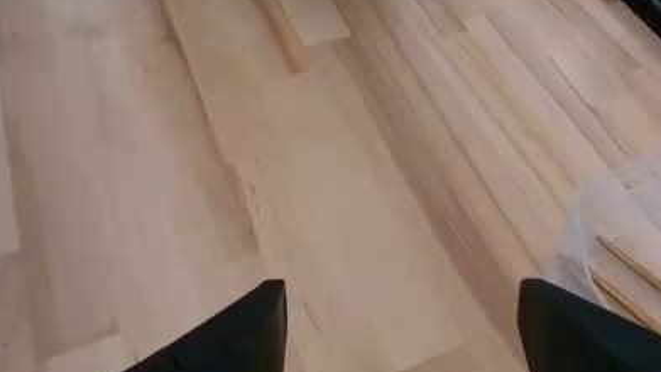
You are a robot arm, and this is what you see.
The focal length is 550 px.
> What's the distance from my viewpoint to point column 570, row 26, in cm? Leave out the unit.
47.5
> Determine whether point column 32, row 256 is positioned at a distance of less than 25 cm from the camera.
no
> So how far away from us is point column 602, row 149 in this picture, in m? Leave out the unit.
0.400
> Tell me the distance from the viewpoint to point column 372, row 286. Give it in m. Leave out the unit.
0.340
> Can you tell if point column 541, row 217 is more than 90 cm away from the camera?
no
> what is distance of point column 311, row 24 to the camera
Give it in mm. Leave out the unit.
471
